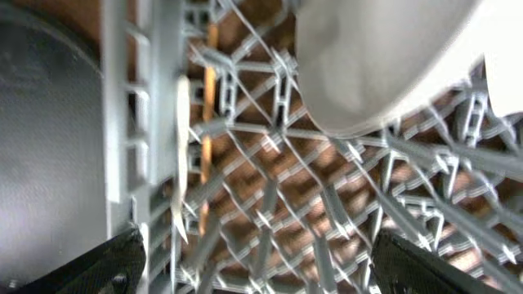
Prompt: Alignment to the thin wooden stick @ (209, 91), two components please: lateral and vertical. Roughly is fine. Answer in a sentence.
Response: The horizontal and vertical correction to target the thin wooden stick @ (209, 91) is 5 cm to the left and 2 cm up.

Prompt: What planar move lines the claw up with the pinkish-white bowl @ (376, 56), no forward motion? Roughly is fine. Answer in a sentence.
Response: The horizontal and vertical correction to target the pinkish-white bowl @ (376, 56) is 5 cm to the right and 6 cm up.

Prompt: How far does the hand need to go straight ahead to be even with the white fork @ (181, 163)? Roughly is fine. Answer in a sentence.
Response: The along-axis distance from the fingertips to the white fork @ (181, 163) works out to 16 cm.

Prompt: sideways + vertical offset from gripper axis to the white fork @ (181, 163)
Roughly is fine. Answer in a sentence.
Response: To line the gripper up with the white fork @ (181, 163) in its own frame, it should move 8 cm to the left and 5 cm down.

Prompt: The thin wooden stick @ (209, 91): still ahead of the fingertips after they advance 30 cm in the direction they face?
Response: No

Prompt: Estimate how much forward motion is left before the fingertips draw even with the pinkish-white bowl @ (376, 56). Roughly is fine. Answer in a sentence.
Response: The remaining forward travel before the fingers are even with the pinkish-white bowl @ (376, 56) is 6 cm.

